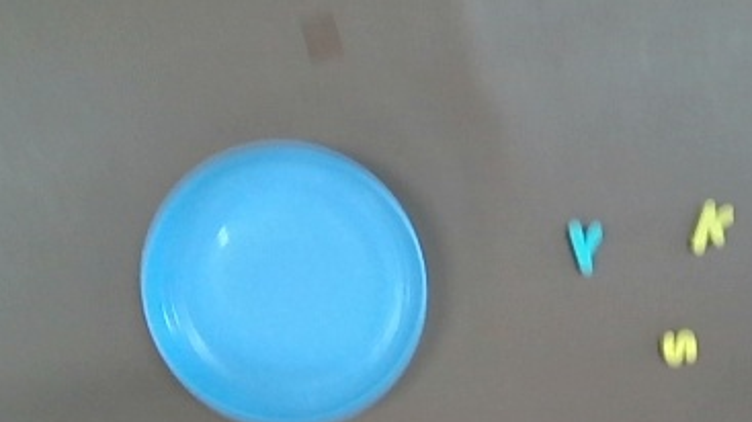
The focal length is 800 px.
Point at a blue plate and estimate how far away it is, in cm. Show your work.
Location: (283, 279)
Opposite edges: (142, 285), (425, 285)
Span in the image = 425 - 142 = 283 px
Physical span ≈ 19.6 cm
Depth = focal length · physical span / span in the image = 800 · 19.6 / 283 = 55.4 cm
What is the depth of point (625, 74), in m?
0.55
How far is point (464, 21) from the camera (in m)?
0.55
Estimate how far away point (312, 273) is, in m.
0.57
